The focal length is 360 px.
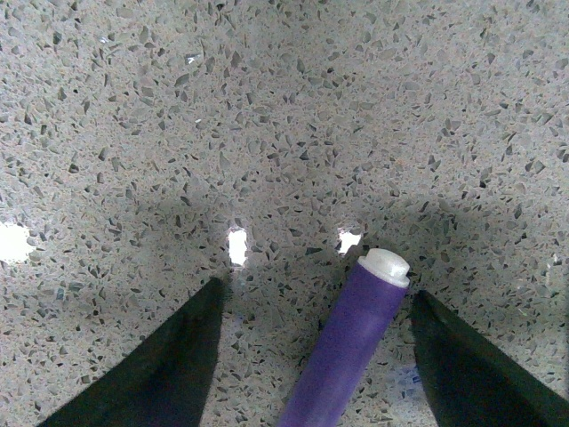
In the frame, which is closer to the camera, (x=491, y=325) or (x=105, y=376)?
(x=105, y=376)

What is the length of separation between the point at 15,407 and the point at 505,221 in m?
0.156

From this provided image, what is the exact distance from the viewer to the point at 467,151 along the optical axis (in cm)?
9.9

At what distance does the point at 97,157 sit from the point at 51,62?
27 millimetres

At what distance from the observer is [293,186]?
0.099 m

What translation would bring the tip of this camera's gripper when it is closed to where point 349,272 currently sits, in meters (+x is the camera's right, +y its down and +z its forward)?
(0.010, -0.006, 0.002)

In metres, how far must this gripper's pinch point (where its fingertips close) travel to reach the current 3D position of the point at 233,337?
0.028

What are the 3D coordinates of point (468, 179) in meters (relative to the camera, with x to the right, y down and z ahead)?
(0.053, -0.011, 0.101)

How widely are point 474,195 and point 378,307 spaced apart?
43 mm

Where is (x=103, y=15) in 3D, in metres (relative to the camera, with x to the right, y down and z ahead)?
(-0.047, -0.053, 0.092)

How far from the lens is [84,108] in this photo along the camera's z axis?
95 mm

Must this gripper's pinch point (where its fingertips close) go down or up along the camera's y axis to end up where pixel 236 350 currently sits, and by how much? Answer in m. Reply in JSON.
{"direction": "down", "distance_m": 0.018}

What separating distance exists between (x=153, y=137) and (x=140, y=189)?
1.5 cm

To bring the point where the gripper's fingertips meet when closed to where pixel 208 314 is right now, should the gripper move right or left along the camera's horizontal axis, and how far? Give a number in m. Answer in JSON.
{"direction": "left", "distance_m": 0.027}

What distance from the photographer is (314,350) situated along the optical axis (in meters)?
0.103

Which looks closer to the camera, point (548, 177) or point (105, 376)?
point (105, 376)

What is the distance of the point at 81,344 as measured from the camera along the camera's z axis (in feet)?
0.343

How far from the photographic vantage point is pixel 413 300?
104 millimetres

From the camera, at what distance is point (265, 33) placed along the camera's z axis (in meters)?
0.093

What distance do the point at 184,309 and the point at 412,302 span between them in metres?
0.065

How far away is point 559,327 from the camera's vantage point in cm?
10.8

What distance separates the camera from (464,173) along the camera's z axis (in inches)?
3.95

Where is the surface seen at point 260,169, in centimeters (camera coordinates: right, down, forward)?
(-0.7, -1.4, 9.8)

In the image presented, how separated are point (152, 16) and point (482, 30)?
0.088 m
